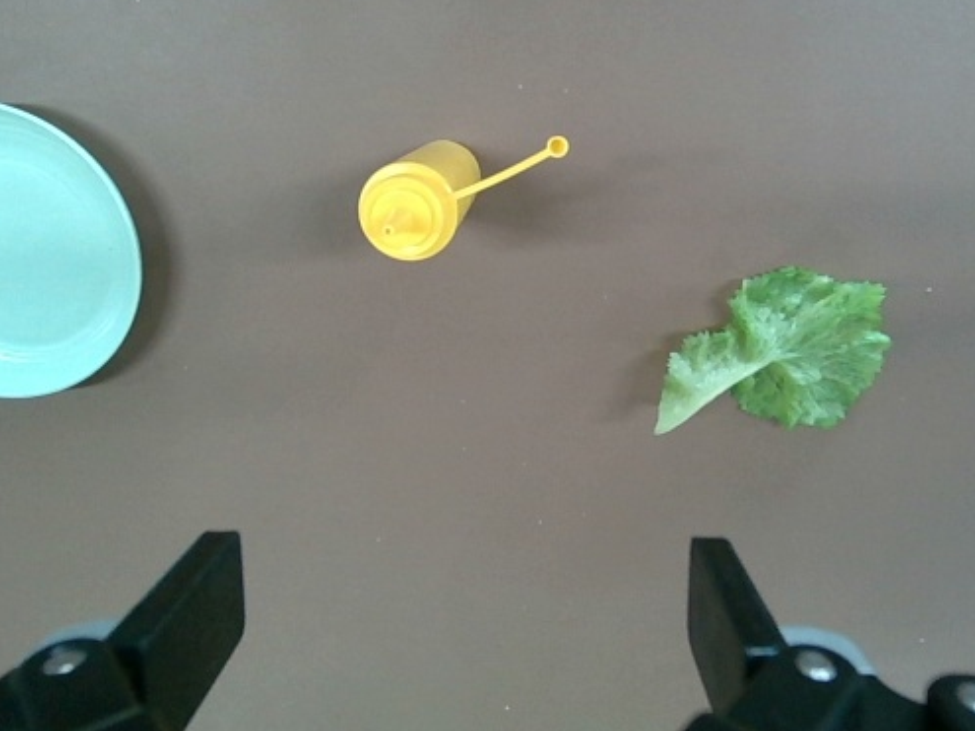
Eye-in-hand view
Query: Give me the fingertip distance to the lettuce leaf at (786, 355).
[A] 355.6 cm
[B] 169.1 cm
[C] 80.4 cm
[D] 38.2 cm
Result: [D]
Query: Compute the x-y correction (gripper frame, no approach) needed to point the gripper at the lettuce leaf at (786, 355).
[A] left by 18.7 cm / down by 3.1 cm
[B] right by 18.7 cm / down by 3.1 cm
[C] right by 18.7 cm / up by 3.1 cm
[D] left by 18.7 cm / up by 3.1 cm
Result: [B]
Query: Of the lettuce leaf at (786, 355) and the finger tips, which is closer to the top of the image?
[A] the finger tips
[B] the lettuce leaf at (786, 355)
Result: [B]
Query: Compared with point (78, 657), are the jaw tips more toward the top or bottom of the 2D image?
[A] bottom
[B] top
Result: [B]
